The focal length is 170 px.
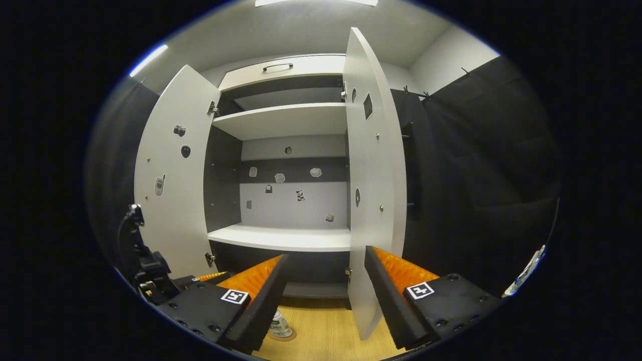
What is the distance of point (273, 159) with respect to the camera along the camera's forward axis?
69.1cm

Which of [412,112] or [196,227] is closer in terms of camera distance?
[196,227]

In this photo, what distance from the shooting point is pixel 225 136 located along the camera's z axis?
537 millimetres

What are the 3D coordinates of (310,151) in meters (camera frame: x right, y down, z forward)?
(-0.051, -0.161, 0.679)

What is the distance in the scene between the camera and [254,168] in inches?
27.44

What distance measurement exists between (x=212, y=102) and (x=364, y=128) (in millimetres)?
524

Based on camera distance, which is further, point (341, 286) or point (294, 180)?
point (294, 180)

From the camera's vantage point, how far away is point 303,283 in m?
0.531

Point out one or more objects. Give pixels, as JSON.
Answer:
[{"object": "bottle", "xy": [279, 325]}]

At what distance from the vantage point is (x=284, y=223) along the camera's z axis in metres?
0.693

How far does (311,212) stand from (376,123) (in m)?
0.560

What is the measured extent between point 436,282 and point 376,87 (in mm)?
229

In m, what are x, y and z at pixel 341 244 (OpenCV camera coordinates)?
(0.057, 0.197, 0.433)

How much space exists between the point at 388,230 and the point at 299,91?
0.600 m

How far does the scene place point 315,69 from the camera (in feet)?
1.347

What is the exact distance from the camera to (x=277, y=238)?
19.45 inches

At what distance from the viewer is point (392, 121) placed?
15.0 centimetres

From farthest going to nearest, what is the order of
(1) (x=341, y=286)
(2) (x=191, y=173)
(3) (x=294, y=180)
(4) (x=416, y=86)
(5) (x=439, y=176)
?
(4) (x=416, y=86) → (5) (x=439, y=176) → (3) (x=294, y=180) → (1) (x=341, y=286) → (2) (x=191, y=173)
